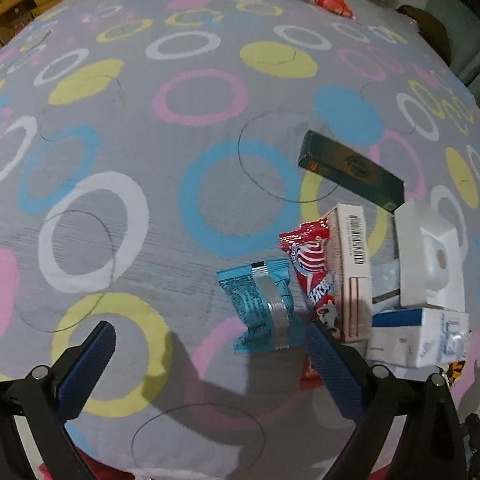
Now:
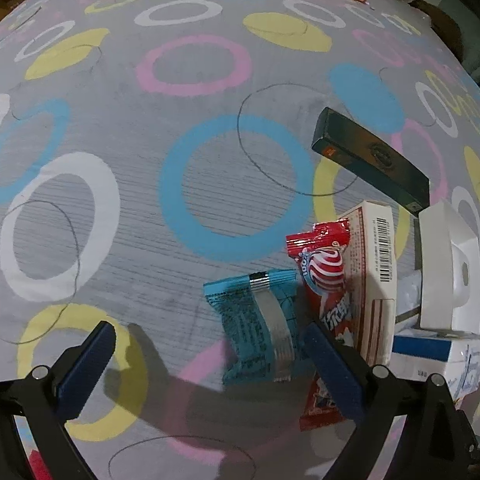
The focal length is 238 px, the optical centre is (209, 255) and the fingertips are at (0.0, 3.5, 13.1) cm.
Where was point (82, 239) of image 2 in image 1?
[117, 241]
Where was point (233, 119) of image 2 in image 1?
[234, 144]
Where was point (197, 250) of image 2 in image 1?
[211, 248]
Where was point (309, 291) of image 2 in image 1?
[298, 274]
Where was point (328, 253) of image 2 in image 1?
[311, 244]
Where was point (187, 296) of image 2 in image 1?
[204, 282]
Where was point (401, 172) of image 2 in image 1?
[376, 178]
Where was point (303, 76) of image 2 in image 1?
[291, 103]
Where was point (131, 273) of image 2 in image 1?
[159, 266]
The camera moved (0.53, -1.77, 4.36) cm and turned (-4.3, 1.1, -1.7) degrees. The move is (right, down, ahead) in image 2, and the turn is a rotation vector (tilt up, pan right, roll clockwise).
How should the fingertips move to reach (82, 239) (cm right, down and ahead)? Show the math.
Match in image 1: (117, 241)
Lens distortion: too large to triangulate
Depth ≈ 14.5 cm
Right of the camera ≈ -8.6 cm
Down from the camera ≈ -1.1 cm
From the fingertips = (right, down, depth) - fingertips = (-8.6, -1.1, 14.5) - (0.0, 3.5, 13.1) = (-8.6, -4.6, 1.4) cm
Is that point where the fingertips would close? no
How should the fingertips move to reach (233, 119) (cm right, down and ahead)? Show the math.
Match in image 1: (234, 144)
Lens distortion: too large to triangulate
Depth ≈ 16.2 cm
Right of the camera ≈ 1.8 cm
Down from the camera ≈ -10.5 cm
From the fingertips = (right, down, depth) - fingertips = (1.8, -10.5, 16.2) - (0.0, 3.5, 13.1) = (1.8, -14.0, 3.1) cm
Is that point where the fingertips would close? no
